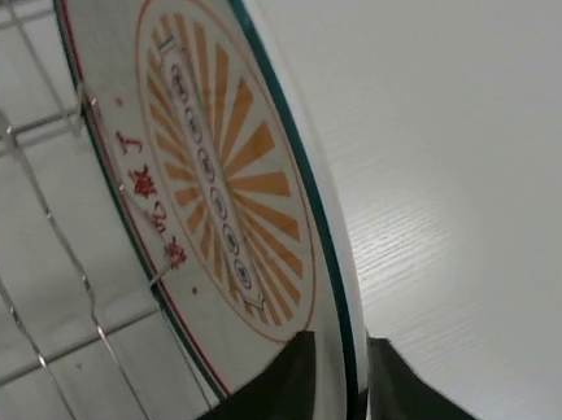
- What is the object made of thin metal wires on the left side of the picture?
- It is a wire rack.
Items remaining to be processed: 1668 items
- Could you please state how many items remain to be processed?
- 1668 items
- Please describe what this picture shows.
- The picture shows a close, tilted view of a pale, green-rimmed plate decorated with an orange sunburst pattern and red characters, beside a metal wire rack on a white surface, with dark gripper fingers at the bottom edge.
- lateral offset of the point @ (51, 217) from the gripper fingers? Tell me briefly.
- That's 15.4 cm to the left.
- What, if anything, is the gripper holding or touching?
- The gripper's dark fingers appear to be positioned around the rim of a decorated plate.
